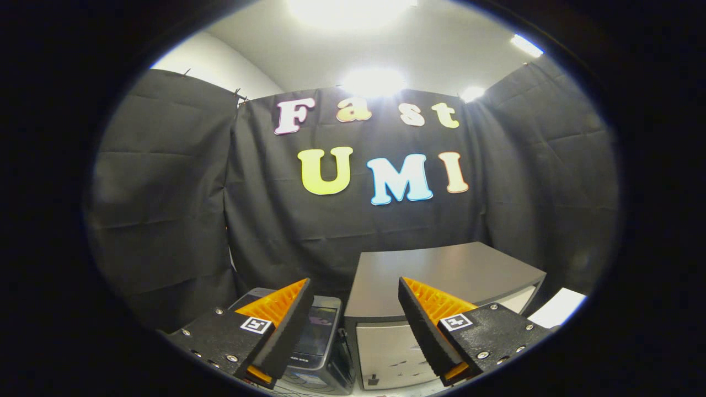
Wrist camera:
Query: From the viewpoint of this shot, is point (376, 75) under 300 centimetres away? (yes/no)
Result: yes
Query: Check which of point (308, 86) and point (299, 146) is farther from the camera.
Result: point (308, 86)
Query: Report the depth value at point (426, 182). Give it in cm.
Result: 99.0 centimetres
